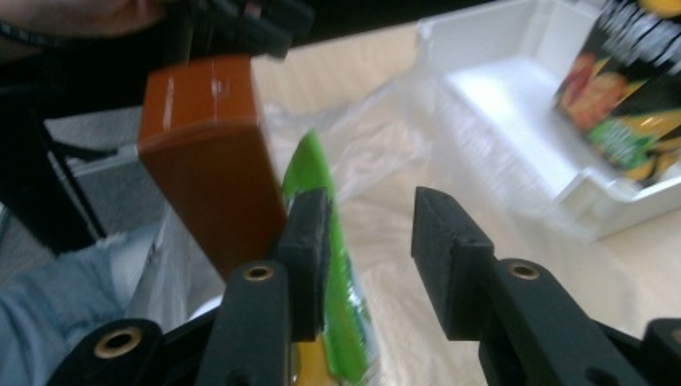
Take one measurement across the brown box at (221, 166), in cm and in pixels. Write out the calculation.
Physical size: about 4.7 cm
Edges: (156, 181), (267, 156)
Size in pixels = sqrt((267 - 156)^2 + (181 - 156)^2) = 114 px
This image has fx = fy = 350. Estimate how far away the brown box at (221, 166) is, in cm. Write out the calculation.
Distance = focal length * physical size / size in pixels = 350 * 4.7 / 114 = 14.4 cm
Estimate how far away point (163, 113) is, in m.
0.140
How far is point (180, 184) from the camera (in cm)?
14.7
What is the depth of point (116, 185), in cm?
131.5
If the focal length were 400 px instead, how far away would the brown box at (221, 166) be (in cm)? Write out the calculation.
Distance = focal length * physical size / size in pixels = 400 * 4.7 / 114 = 16.5 cm
